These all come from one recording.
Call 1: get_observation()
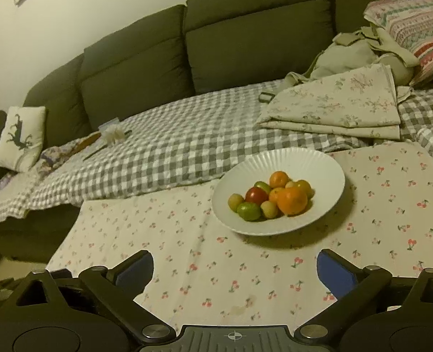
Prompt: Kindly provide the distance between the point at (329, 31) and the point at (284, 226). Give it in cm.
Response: 77.9

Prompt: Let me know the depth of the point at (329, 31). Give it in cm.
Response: 78.2

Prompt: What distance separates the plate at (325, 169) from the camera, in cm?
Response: 41.2

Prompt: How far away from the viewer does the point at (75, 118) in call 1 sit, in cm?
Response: 121.4

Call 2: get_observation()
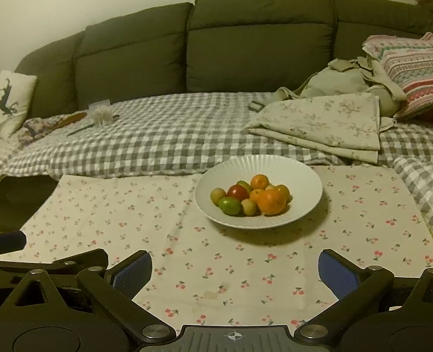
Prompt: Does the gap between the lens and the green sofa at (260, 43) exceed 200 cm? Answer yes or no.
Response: No.

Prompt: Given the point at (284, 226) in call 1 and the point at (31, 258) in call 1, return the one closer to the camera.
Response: point at (284, 226) in call 1

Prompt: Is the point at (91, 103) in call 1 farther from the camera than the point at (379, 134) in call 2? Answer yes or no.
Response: Yes.

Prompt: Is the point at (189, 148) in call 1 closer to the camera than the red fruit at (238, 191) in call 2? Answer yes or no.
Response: No.

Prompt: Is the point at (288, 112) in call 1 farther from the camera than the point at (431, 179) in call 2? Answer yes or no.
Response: Yes.

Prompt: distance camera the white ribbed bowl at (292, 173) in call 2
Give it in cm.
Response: 48.2

